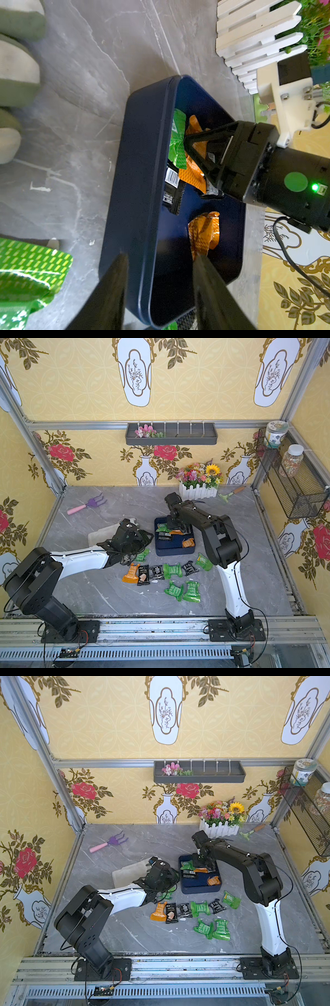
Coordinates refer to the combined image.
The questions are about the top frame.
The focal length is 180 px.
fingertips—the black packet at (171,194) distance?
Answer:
Estimated at 11.9 centimetres.
